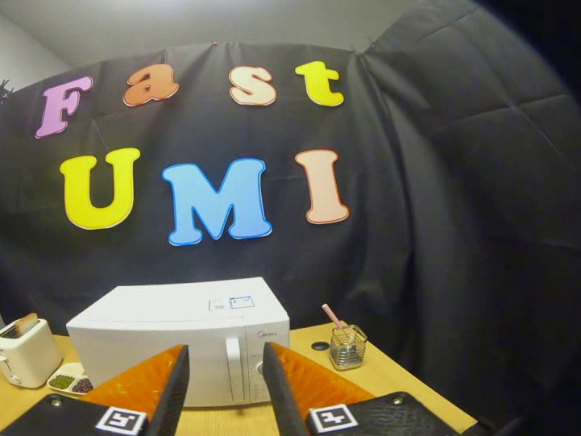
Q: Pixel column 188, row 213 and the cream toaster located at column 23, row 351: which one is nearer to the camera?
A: Closer: the cream toaster located at column 23, row 351
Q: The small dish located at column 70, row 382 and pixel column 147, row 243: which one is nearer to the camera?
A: Closer: the small dish located at column 70, row 382
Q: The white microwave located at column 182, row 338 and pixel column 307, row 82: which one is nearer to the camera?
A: Closer: the white microwave located at column 182, row 338
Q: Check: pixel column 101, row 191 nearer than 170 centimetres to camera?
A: Yes.
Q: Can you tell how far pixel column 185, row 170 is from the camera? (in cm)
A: I'd estimate 83.8 centimetres.
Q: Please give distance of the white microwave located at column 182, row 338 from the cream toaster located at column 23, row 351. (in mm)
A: Roughly 462 millimetres in a straight line.
